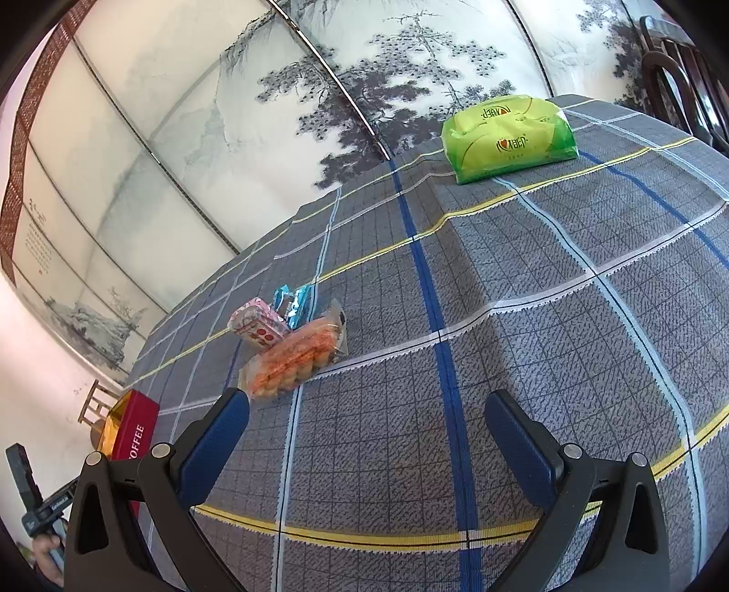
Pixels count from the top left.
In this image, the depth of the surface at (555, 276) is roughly 14 cm.
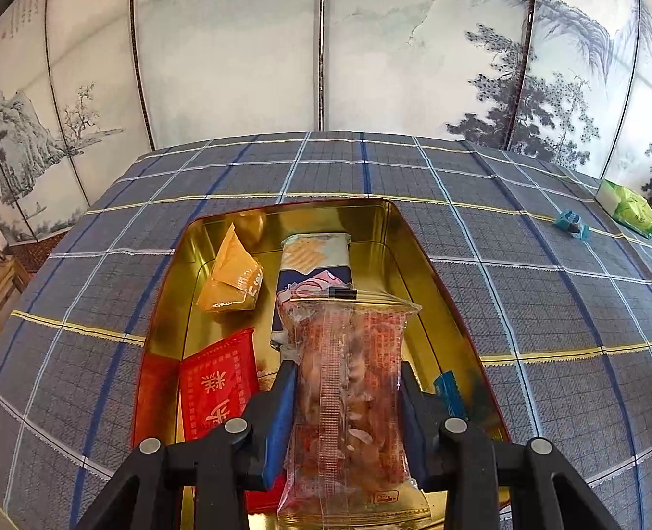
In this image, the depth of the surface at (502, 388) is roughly 17 cm.
